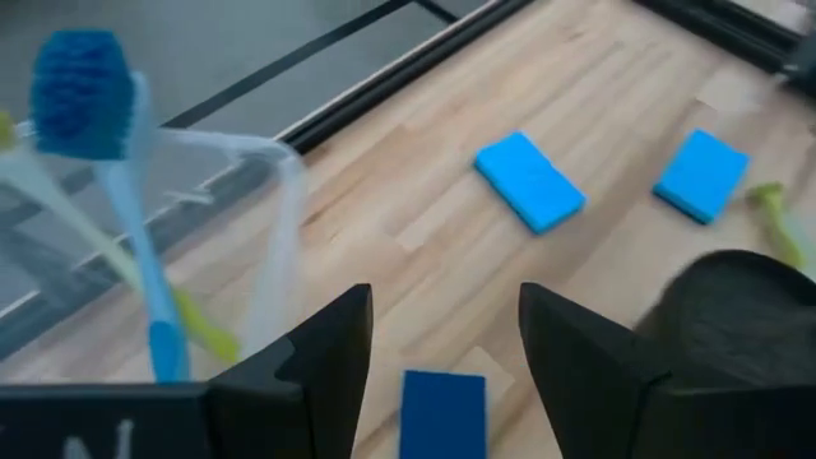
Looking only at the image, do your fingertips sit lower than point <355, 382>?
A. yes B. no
B.
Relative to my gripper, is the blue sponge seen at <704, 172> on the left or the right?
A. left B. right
B.
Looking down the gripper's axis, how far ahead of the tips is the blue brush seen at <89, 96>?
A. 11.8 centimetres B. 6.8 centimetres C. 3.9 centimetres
A.
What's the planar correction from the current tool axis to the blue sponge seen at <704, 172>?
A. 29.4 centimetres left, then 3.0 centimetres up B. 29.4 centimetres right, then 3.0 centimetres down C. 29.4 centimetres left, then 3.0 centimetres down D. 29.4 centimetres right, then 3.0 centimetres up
B.
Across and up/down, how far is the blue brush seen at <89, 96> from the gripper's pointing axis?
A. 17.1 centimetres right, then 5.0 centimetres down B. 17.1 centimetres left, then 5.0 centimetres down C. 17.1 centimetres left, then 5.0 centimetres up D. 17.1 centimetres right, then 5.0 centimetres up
C.
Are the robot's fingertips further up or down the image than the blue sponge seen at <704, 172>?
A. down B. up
A.
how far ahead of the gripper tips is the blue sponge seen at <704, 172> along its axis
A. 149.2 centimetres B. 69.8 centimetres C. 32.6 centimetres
C.
